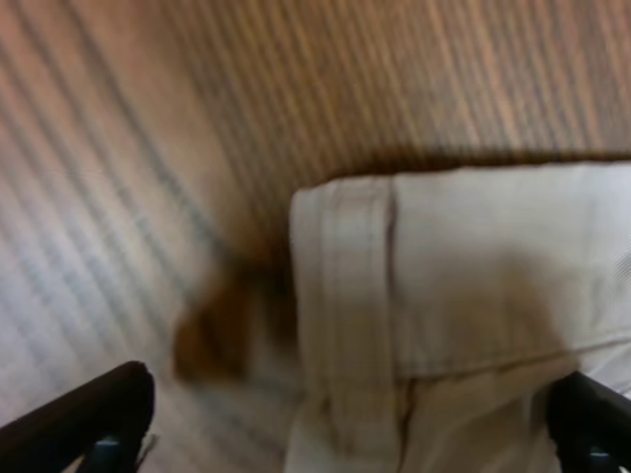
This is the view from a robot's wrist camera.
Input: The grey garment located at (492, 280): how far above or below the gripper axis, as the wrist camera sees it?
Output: 1.9 cm up
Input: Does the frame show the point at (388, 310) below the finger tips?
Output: no
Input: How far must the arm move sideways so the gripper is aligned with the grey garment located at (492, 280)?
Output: 3.3 cm to the right
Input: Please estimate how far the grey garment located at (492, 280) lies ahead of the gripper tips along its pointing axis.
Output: approx. 1.6 cm
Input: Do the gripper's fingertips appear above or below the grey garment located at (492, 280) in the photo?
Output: below
